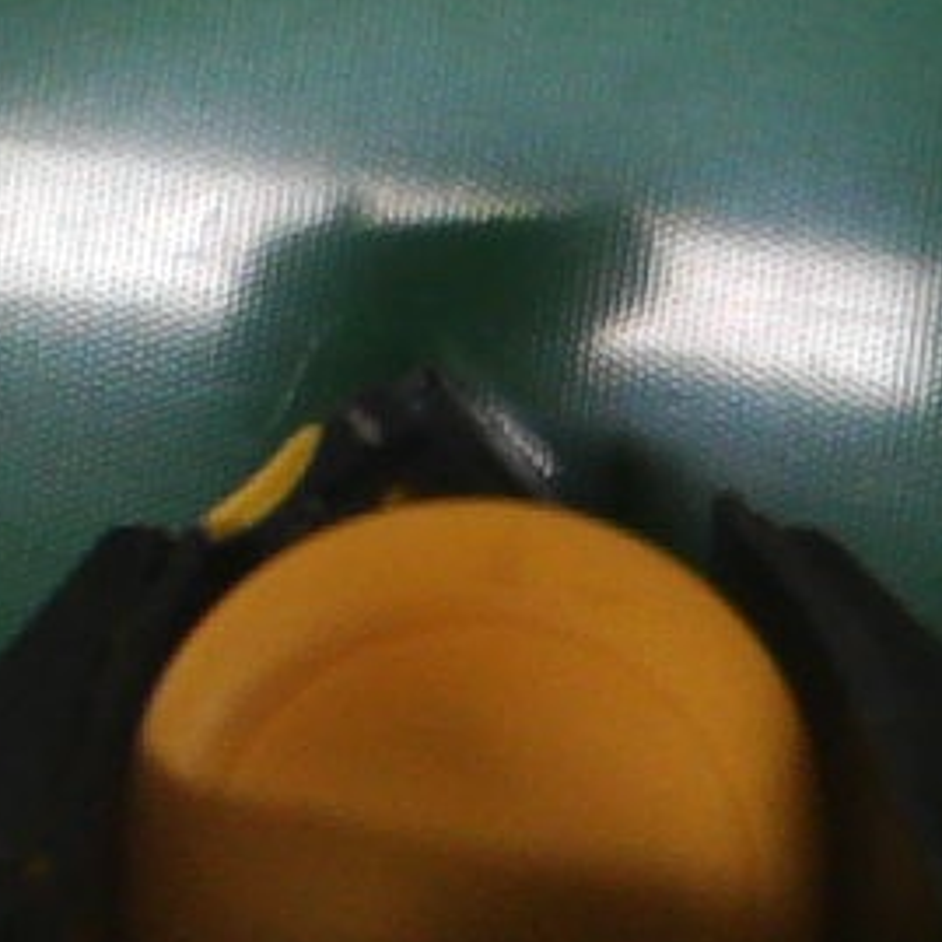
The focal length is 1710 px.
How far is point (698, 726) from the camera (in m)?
0.096
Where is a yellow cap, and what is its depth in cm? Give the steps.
Location: (474, 807)
Edge pixels: (131, 833), (817, 833)
Size in pixels = 817 - 131 = 686 px
Real size ≈ 3.8 cm
Depth = focal length * real size / size in pixels = 1710 * 3.8 / 686 = 9.5 cm
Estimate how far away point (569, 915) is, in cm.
9.2
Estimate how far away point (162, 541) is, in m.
0.115
